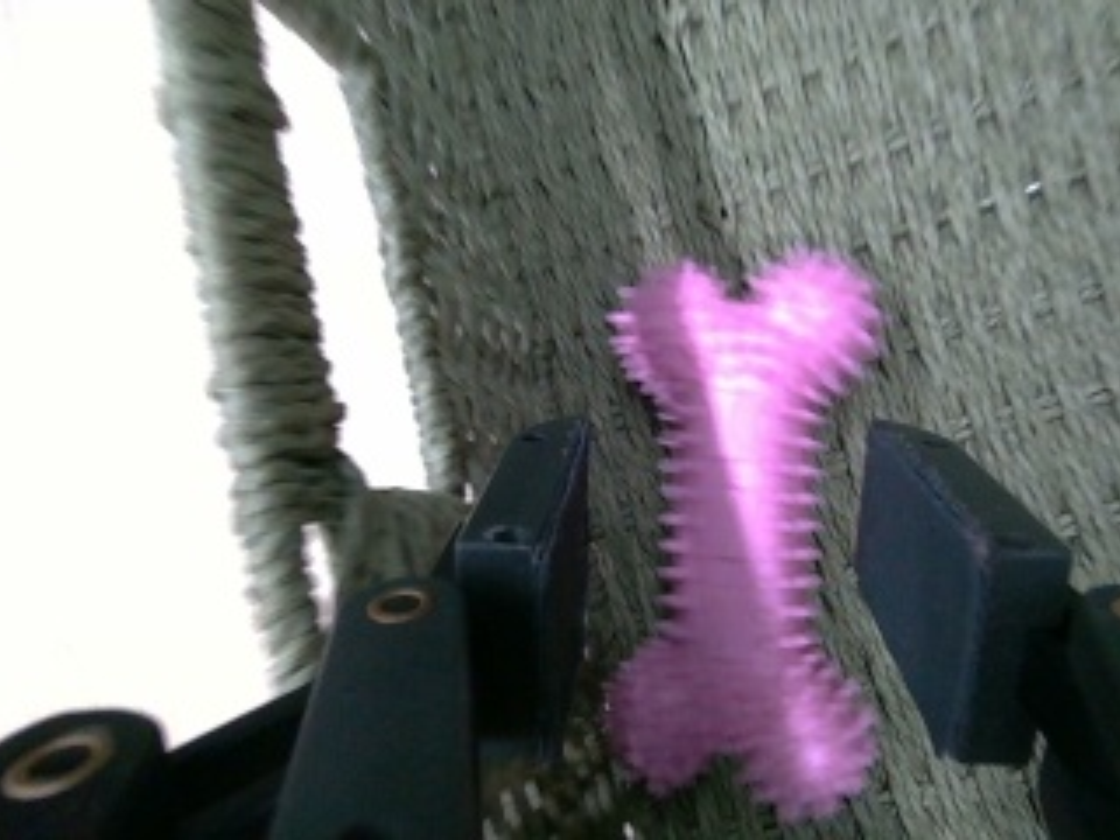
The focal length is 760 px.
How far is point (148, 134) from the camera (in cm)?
24.0
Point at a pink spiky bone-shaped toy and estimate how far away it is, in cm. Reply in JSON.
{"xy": [729, 687], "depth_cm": 15.6}
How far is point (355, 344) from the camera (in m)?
0.219
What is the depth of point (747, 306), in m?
0.166
